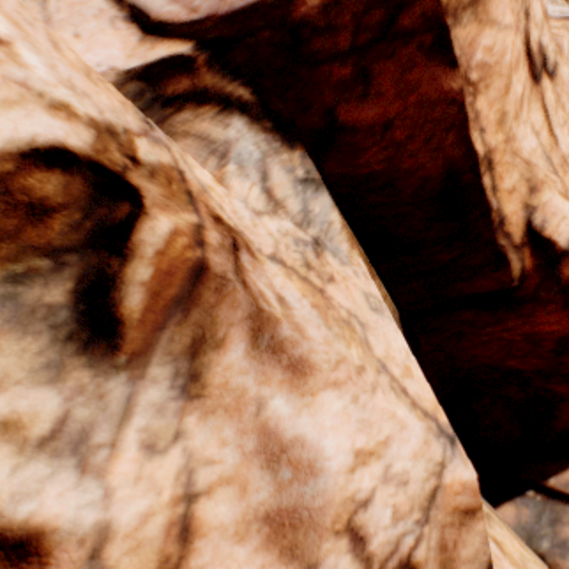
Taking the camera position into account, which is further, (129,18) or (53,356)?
(129,18)

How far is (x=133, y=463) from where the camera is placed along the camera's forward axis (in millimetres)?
4273

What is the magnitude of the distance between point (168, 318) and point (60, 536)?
1490 millimetres

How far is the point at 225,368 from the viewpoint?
15.2 feet

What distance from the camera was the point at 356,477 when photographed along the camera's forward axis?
4873 mm

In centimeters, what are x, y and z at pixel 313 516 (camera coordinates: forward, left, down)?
(467, -27, 182)

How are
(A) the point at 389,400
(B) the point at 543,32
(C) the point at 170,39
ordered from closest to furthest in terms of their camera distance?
(A) the point at 389,400 → (C) the point at 170,39 → (B) the point at 543,32

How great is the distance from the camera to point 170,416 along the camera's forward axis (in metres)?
4.42

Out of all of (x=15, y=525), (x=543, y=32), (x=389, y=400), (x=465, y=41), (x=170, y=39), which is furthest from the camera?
(x=543, y=32)

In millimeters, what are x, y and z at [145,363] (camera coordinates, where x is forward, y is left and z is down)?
(4416, 963, 548)

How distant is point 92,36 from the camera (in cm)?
678

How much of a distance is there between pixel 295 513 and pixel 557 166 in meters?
6.41

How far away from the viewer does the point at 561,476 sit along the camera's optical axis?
8.71 metres

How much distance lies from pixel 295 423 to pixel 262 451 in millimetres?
344

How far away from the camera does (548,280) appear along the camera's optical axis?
720 cm

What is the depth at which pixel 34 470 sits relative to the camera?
405 centimetres

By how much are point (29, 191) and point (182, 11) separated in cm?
407

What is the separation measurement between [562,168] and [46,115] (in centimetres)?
727

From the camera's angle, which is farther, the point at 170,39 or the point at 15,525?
the point at 170,39

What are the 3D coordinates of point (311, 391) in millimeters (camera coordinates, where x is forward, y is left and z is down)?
(4877, -264, 881)

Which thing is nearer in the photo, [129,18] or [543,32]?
[129,18]

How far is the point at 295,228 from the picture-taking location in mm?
6115

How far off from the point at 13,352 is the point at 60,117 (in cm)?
160
